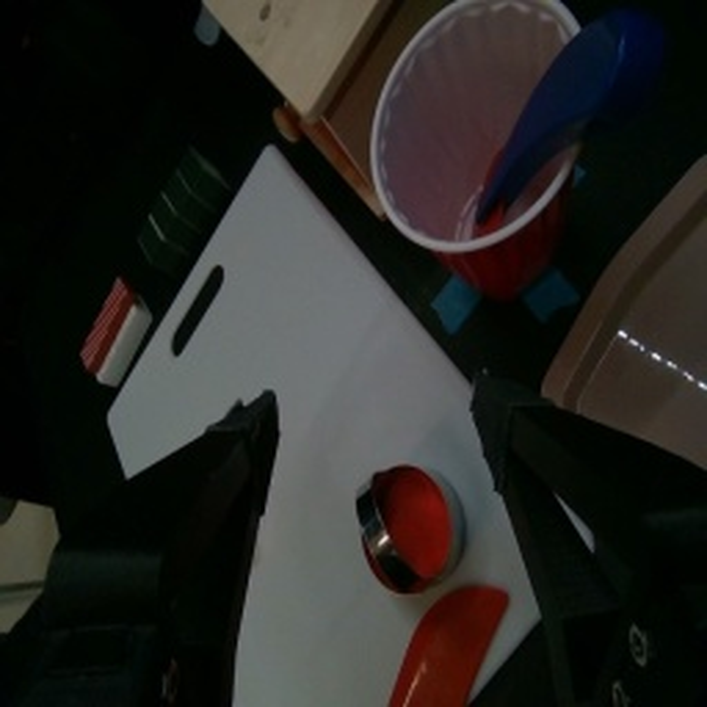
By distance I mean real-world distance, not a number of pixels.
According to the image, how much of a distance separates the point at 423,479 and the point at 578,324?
0.111m

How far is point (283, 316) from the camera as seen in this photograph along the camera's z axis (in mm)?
364

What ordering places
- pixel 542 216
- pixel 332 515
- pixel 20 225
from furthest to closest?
pixel 20 225 > pixel 332 515 > pixel 542 216

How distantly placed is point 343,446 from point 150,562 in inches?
9.61

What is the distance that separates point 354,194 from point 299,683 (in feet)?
0.902

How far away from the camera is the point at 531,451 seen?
0.108 meters

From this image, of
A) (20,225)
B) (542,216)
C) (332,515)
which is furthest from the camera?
(20,225)

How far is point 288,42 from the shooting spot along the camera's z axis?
10.28 inches

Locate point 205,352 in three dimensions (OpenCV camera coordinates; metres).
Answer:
(-0.139, 0.001, 0.401)

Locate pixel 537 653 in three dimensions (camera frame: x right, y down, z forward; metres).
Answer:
(0.098, 0.122, 0.232)

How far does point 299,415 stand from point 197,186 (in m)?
0.200

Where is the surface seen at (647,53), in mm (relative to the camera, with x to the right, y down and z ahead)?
(81, -62, 119)

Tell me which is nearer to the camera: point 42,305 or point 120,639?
point 120,639

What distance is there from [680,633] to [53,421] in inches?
23.55

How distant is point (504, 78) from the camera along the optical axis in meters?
0.229

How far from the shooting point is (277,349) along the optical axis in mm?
360

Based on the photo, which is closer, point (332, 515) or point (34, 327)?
point (332, 515)

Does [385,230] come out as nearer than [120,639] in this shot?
No

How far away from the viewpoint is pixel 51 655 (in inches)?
2.67

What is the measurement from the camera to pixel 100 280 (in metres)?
0.519

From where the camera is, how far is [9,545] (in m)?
1.550

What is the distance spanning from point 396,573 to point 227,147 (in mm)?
372

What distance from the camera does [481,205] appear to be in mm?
256
